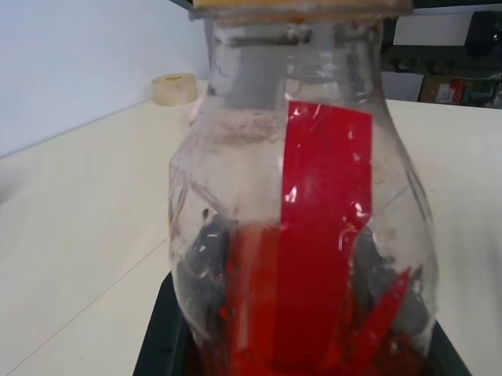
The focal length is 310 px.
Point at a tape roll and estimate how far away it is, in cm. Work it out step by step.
Position in the image: (176, 88)
Endpoints: (152, 92), (197, 87)
Apparent size = √((197 - 152)² + (92 - 87)²) = 45 px
Physical size ≈ 10.2 cm
Distance from the camera = focal length × physical size / apparent size = 310 × 10.2 / 45 = 70.3 cm
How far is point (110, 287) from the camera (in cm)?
27.0
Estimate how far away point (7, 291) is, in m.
0.28
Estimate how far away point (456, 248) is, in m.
0.27
